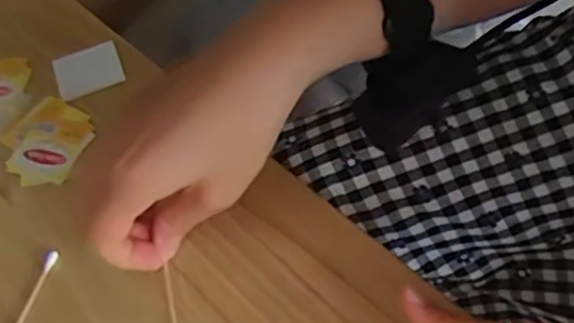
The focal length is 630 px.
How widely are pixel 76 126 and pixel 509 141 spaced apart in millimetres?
270

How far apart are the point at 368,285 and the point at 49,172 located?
20.9 centimetres

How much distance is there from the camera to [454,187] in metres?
0.367

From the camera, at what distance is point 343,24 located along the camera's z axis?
30.1 centimetres

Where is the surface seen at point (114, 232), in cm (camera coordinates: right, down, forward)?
(-8.1, 3.3, 30.5)

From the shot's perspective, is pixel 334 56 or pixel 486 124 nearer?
pixel 334 56

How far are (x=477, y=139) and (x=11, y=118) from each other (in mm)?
301

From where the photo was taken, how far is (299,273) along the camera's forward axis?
1.113ft

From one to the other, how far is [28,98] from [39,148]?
0.045 meters

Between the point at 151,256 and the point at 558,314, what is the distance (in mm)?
250

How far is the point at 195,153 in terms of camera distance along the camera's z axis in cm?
29.1

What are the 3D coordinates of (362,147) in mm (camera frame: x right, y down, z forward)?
(45, -8, 373)

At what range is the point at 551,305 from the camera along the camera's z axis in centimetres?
39.2

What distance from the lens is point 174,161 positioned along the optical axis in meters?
0.289

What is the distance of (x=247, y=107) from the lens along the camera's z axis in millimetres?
291

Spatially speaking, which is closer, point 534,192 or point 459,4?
point 459,4

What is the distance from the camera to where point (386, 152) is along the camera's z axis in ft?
1.207

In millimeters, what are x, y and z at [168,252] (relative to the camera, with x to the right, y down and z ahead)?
(-63, 49, 345)

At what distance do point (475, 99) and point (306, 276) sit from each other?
14.1 centimetres

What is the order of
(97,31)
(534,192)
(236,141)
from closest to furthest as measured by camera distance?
(236,141) < (534,192) < (97,31)

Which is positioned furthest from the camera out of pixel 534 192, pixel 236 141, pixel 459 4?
pixel 534 192

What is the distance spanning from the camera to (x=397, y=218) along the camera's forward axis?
1.231 feet

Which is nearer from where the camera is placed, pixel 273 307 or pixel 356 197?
pixel 273 307
